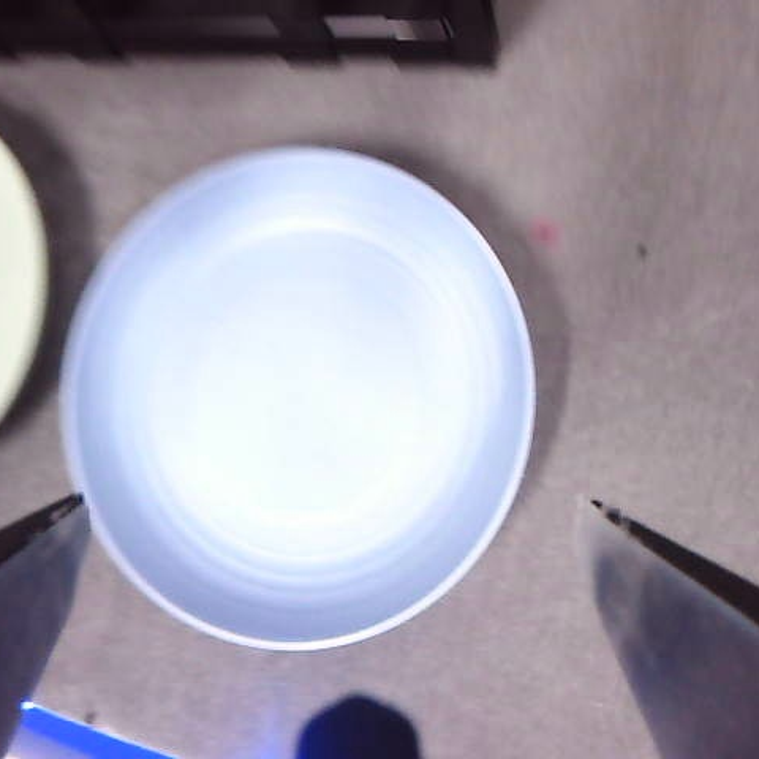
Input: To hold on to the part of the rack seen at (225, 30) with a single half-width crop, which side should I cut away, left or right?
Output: right
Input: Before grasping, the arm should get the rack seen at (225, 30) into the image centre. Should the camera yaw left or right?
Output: left
